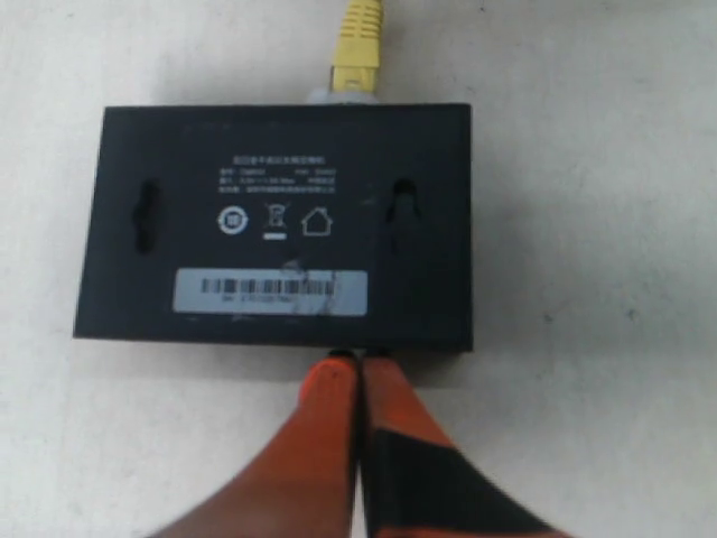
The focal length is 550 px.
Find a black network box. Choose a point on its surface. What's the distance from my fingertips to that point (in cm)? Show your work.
Where the fingertips would meet: pixel (364, 391), depth: about 12.0 cm
Black network box: pixel (250, 224), depth: about 10.7 cm
Forward = object depth - fingertip depth = 10.7 - 12.0 = -1.3 cm
Right of the fingertips: about -2.2 cm
Down from the fingertips: about -3.6 cm
Straight-line distance = sqrt(forward^2 + right^2 + down^2) = sqrt((-1.3)^2 + (-2.2)^2 + (-3.6)^2) = 4.4 cm
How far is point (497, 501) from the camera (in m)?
0.067
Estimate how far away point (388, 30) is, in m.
0.145
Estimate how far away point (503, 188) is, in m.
0.132
